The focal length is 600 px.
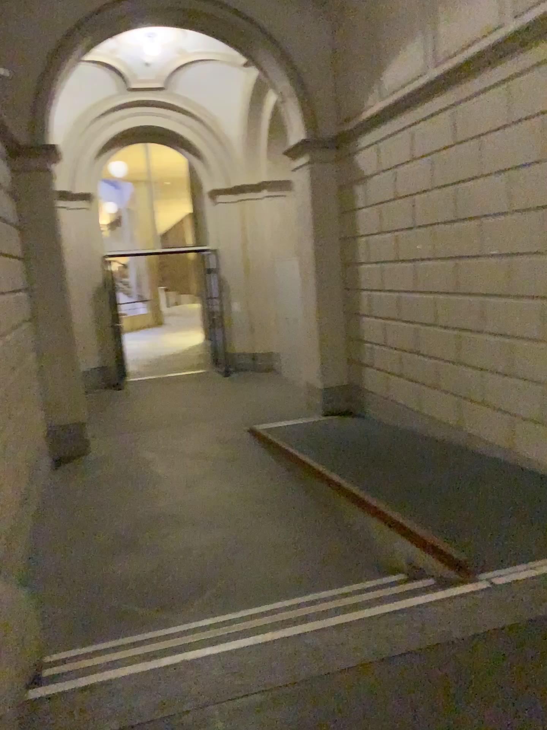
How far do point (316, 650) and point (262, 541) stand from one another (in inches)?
71.9

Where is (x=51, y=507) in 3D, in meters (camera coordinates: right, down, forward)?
(-1.76, 1.20, 4.82)

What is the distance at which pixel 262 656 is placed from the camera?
7.24ft

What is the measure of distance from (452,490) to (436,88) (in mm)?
3097

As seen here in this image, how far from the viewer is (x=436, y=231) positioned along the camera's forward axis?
16.3 feet

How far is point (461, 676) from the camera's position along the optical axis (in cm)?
205

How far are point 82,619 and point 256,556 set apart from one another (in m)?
1.10

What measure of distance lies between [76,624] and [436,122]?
14.2ft

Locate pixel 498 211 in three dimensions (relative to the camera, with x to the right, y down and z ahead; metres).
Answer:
(1.57, -1.01, 4.21)

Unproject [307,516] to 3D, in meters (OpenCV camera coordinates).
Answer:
(0.26, 1.15, 4.37)

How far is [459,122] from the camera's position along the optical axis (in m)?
4.51

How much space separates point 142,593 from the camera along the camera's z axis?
347 cm

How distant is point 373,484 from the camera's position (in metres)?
4.11

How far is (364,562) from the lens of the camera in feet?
11.8

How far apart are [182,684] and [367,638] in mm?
696

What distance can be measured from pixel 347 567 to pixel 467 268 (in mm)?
2452

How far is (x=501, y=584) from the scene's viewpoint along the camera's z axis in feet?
8.41

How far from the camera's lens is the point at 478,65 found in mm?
4234
